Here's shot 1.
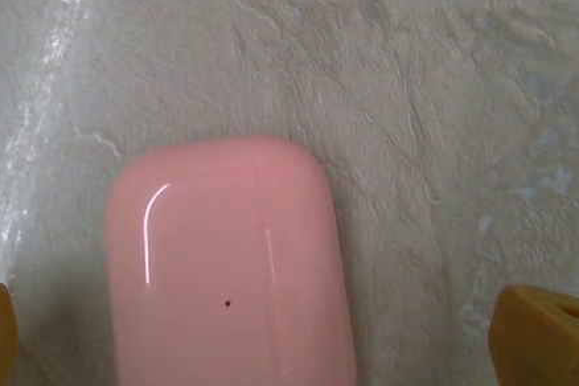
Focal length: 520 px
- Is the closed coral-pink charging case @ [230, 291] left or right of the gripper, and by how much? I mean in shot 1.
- left 4 mm
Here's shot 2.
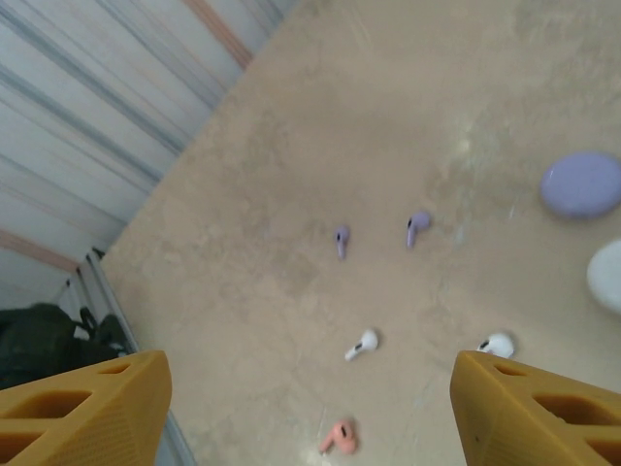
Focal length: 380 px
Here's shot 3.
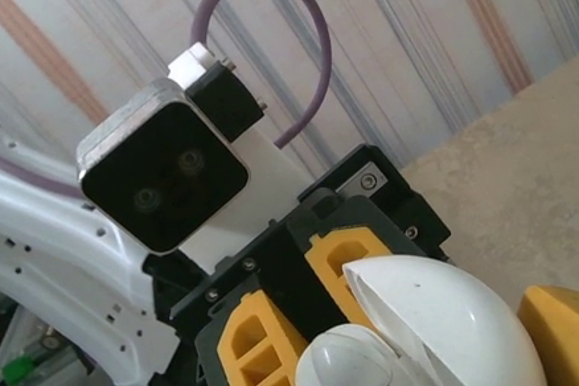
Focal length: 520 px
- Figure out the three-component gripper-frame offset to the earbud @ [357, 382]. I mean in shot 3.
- right 19 mm, down 12 mm, back 6 mm
